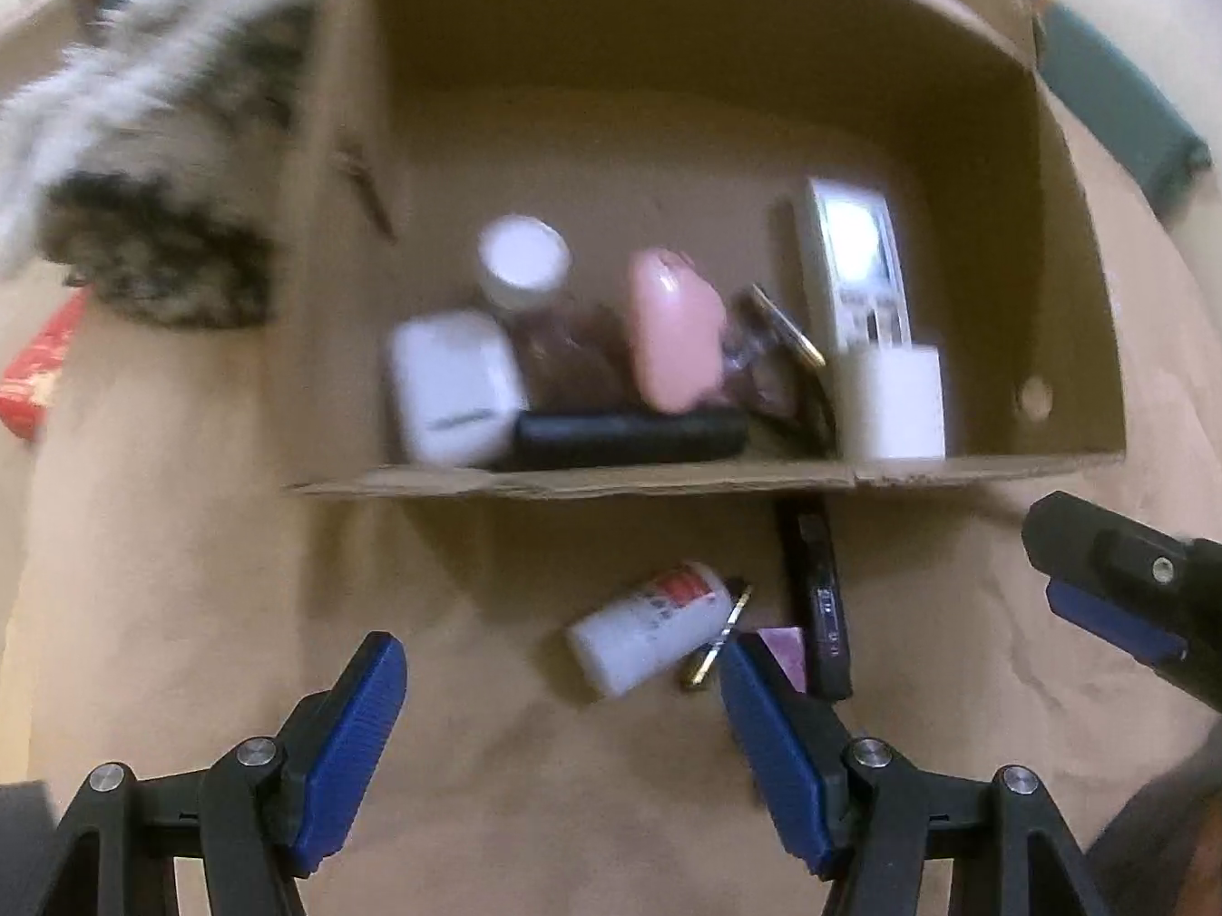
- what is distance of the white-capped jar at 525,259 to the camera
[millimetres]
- 158 mm.
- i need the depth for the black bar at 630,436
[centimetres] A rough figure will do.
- I'd say 18 cm.
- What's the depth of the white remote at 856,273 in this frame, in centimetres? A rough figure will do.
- The depth is 20 cm.
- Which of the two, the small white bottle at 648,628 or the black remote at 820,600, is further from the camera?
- I think the black remote.
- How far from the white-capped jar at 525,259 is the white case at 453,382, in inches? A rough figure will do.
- I'd say 2 in.
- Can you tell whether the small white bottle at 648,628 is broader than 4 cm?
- No
